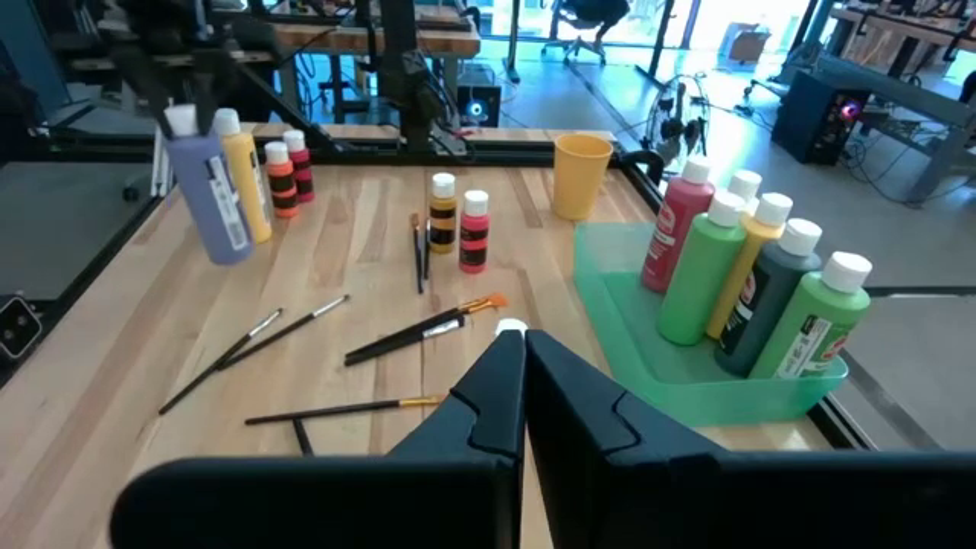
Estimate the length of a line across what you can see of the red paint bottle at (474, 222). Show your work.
Physical size ≈ 9.9 cm
Opposite edges: (470, 272), (477, 192)
Apparent size = √((477 - 470)² + (272 - 192)²) = 80 px
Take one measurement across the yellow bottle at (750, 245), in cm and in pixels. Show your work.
Physical size ≈ 12.4 cm
Opposite edges: (712, 310), (781, 195)
Apparent size = √((781 - 712)² + (310 - 195)²) = 134 px
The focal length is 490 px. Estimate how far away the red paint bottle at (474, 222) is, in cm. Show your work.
Depth = focal length × physical size / apparent size = 490 × 9.9 / 80 = 60.6 cm
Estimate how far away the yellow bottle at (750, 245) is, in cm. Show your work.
Depth = focal length × physical size / apparent size = 490 × 12.4 / 134 = 45.3 cm
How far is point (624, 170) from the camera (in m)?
0.865
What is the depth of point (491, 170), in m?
0.843
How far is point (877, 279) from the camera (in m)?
2.079
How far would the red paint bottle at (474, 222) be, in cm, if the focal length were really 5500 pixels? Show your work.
Depth = focal length × physical size / apparent size = 5500 × 9.9 / 80 = 680.6 cm
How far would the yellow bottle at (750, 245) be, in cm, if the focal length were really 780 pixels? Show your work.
Depth = focal length × physical size / apparent size = 780 × 12.4 / 134 = 72.2 cm
